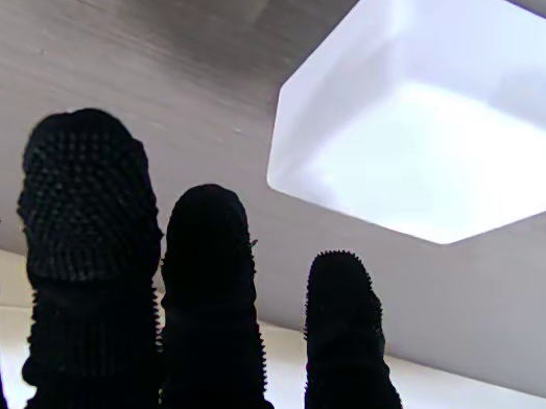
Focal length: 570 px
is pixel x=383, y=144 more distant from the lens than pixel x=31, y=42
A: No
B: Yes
A: No
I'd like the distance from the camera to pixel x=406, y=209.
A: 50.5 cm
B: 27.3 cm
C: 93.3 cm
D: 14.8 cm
D: 14.8 cm
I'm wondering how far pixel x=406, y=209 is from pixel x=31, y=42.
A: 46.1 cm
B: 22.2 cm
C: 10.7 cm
C: 10.7 cm
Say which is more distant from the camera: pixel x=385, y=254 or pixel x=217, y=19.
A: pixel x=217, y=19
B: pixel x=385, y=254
B: pixel x=385, y=254
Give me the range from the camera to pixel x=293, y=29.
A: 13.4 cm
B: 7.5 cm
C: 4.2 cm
A: 13.4 cm
